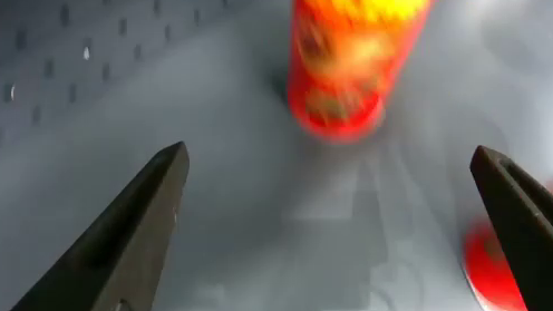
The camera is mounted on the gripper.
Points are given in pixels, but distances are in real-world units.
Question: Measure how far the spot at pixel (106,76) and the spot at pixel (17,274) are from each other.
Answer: 140 mm

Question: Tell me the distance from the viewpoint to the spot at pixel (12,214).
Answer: 236 mm

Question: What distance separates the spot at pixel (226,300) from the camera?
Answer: 204 mm

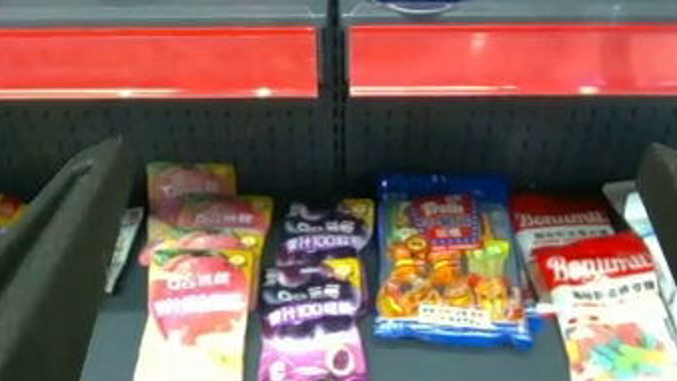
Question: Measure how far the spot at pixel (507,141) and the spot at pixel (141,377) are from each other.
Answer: 504 mm

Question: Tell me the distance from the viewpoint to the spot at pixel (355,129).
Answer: 788 mm

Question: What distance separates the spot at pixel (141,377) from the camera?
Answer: 654 mm

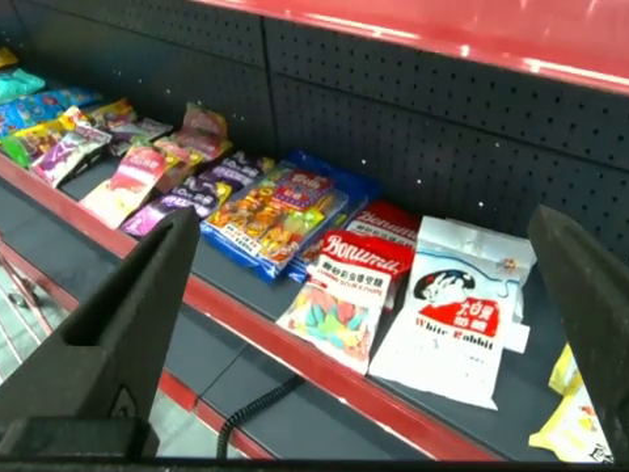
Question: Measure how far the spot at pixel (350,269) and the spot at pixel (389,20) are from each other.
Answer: 378 mm

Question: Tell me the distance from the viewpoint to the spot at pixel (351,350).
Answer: 502 mm

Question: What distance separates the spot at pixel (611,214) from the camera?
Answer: 515 mm

